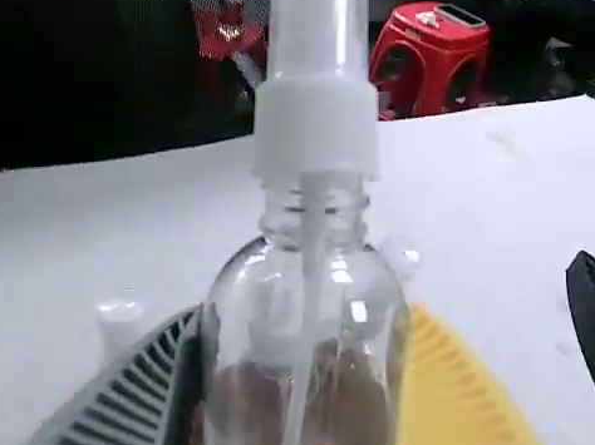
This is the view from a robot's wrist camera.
Prompt: Depth estimate for the bottle at (303,377), please.
Response: 10.5 cm.

Prompt: Estimate the true distance between the point at (531,335) and the point at (116,411).
Response: 34.5 cm.

Prompt: Depth estimate for the point at (116,411), please.
Response: 9.2 cm.

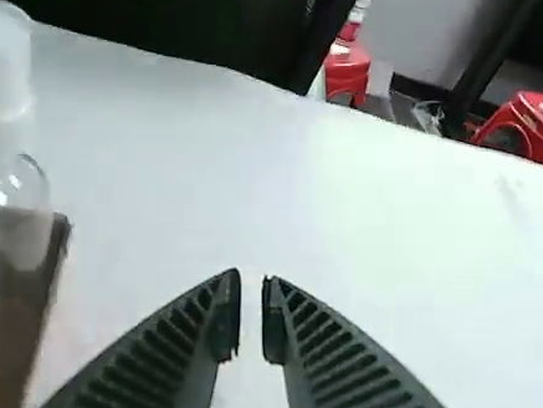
Prompt: Depth estimate for the point at (517,83), please.
Response: 202.1 cm.

Prompt: Estimate the true distance between the point at (188,81) and the point at (141,70).
Response: 4.0 cm.

Prompt: Depth estimate for the point at (188,81), please.
Response: 48.1 cm.

